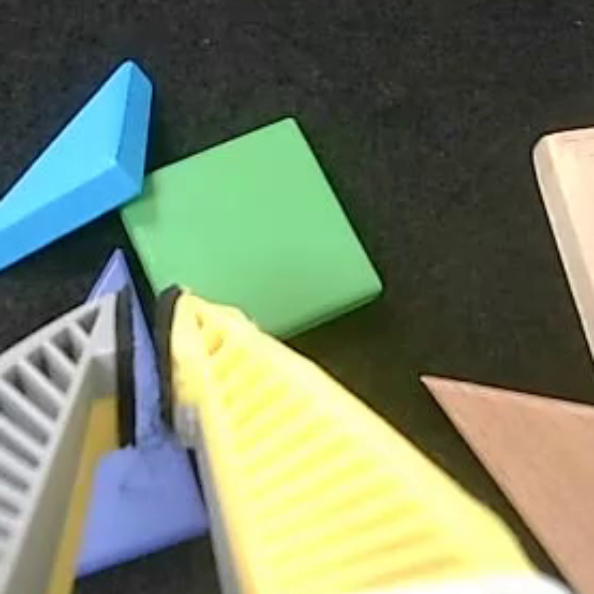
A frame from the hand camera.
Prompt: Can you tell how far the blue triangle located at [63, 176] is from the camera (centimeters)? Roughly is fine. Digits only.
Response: 17

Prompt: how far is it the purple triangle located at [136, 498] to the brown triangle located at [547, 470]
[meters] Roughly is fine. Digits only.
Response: 0.07

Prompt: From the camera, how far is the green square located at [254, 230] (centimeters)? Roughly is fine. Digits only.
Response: 17

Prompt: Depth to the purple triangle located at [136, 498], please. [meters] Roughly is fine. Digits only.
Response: 0.15

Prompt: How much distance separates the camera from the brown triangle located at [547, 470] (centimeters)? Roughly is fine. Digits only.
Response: 16

